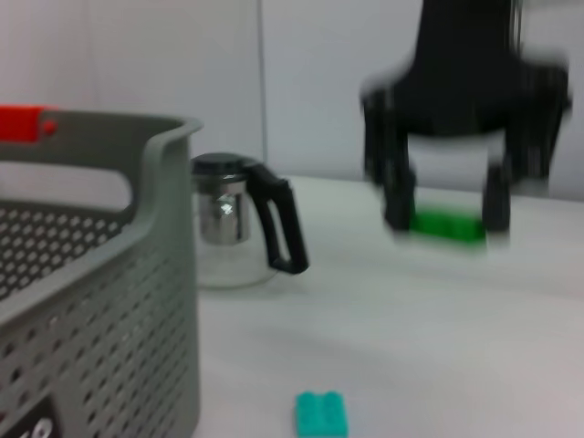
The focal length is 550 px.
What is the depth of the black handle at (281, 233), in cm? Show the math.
Actual size ≈ 10.6 cm
Edge pixels: (262, 164), (293, 273)
Size in the image = √((293 - 262)² + (273 - 164)²) = 113 px
Depth = focal length × actual size / size in the image = 550 × 10.6 / 113 = 51.6 cm
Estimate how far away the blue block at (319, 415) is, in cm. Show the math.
Actual size ≈ 3.1 cm
Edge pixels: (296, 415), (345, 415)
Size in the image = 345 - 296 = 49 px
Depth = focal length × actual size / size in the image = 550 × 3.1 / 49 = 34.8 cm
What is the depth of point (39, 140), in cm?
35.5
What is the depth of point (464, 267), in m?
0.576
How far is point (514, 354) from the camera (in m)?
0.427
